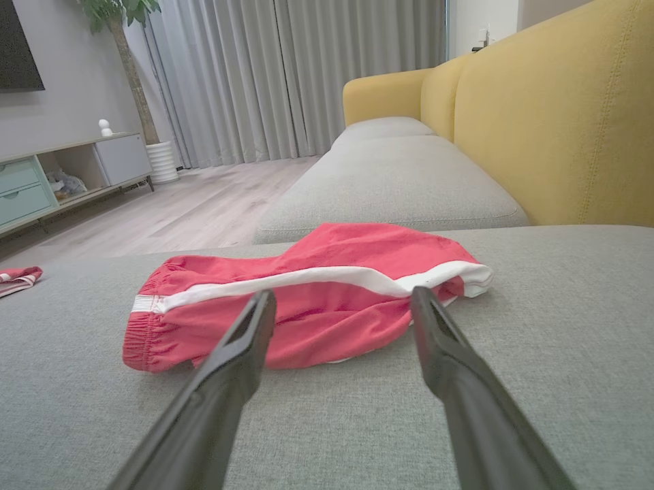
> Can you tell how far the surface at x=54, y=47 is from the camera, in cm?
255.8 cm
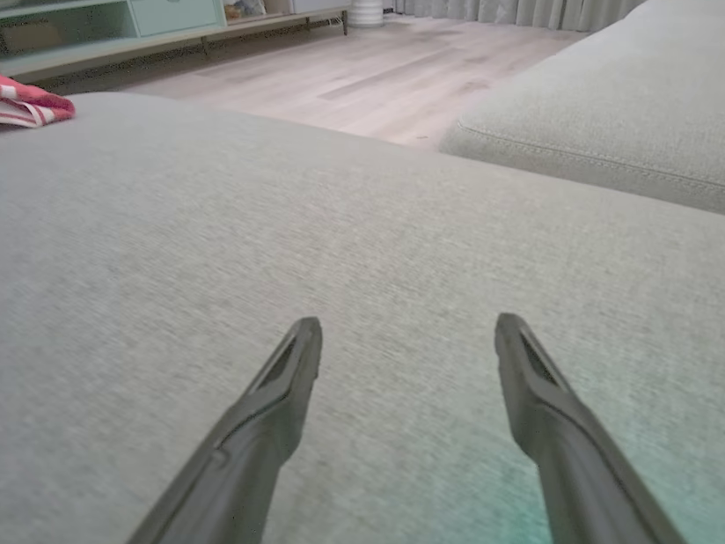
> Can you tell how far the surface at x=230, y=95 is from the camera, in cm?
181.8 cm
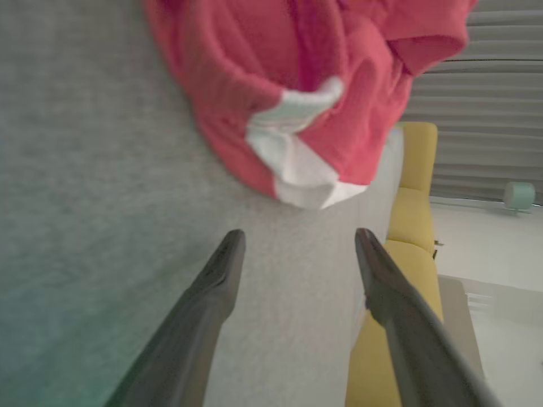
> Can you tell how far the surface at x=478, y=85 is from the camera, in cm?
284.4 cm
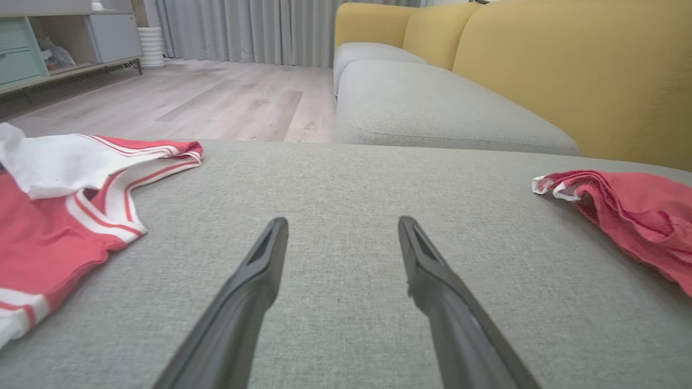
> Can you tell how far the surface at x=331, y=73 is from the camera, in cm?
306.9 cm
